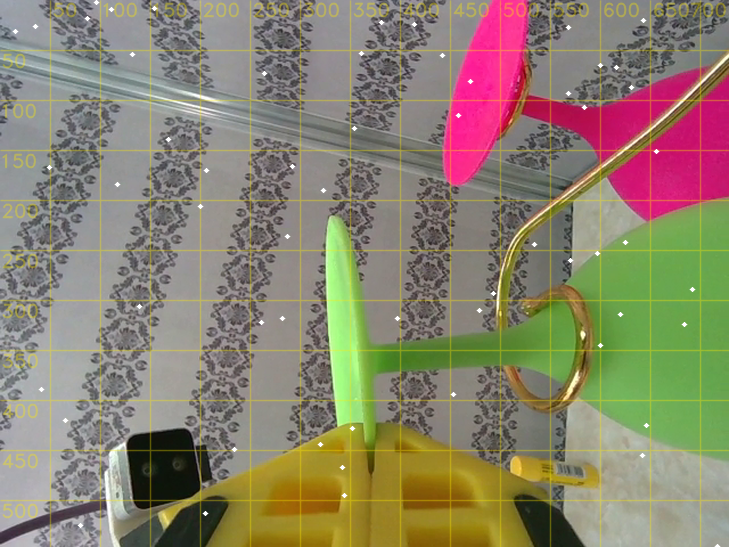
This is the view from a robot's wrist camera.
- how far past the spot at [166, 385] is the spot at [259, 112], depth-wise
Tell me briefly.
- 4 inches.
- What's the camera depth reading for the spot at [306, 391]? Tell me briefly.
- Looks like 25 inches.
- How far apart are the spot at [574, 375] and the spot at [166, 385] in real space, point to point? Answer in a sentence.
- It's about 23 inches.
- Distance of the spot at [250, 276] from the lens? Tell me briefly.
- Roughly 26 inches from the viewpoint.
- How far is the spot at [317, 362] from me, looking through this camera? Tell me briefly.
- Looks like 25 inches.
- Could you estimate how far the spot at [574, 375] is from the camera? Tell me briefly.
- Looks like 5 inches.
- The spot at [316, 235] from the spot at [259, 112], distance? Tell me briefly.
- About 8 inches apart.
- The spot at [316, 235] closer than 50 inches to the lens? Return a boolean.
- True
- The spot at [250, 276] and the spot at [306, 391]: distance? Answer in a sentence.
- That's roughly 7 inches.
